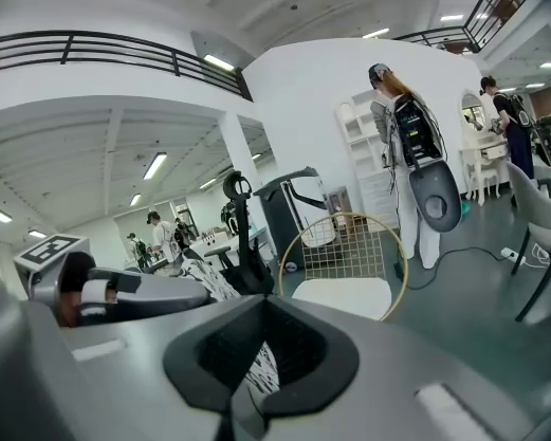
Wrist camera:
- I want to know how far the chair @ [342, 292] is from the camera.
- About 0.62 m
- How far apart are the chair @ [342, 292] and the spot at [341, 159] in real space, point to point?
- About 2.17 m
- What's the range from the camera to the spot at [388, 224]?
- About 1.79 m
